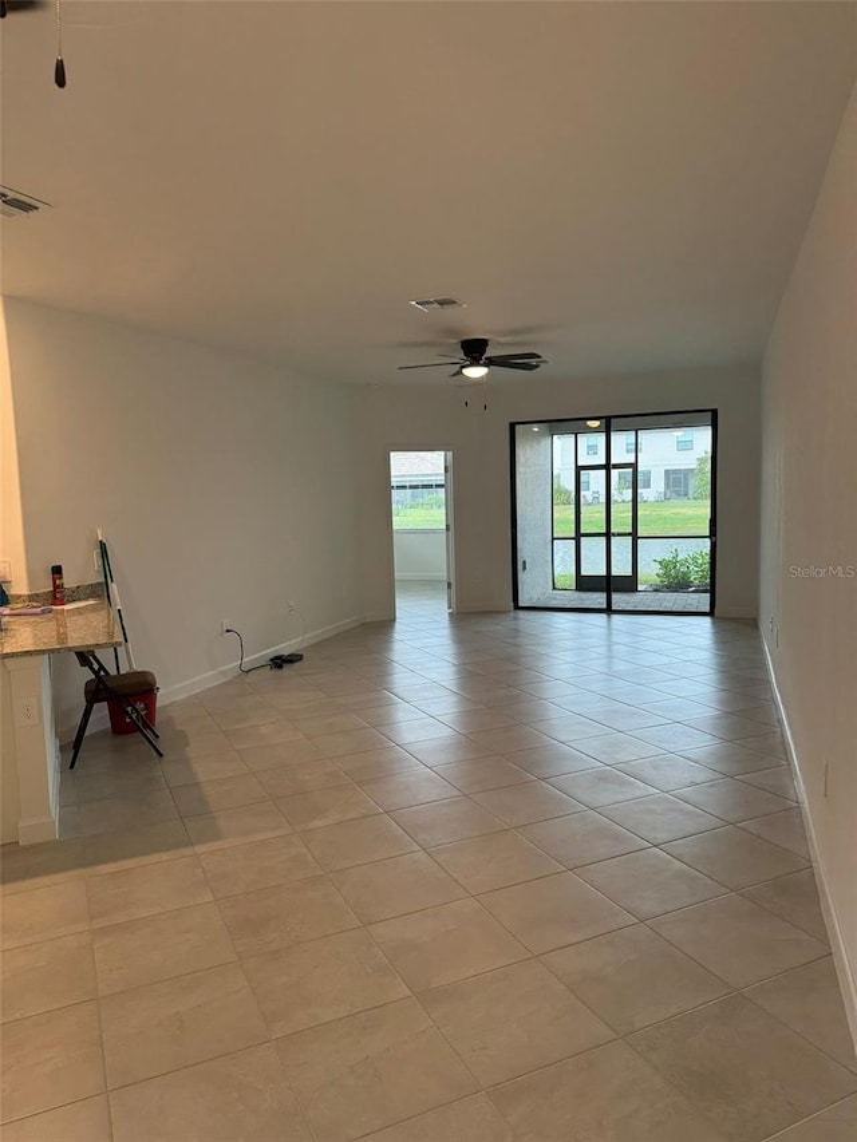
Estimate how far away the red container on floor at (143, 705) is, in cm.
500.4
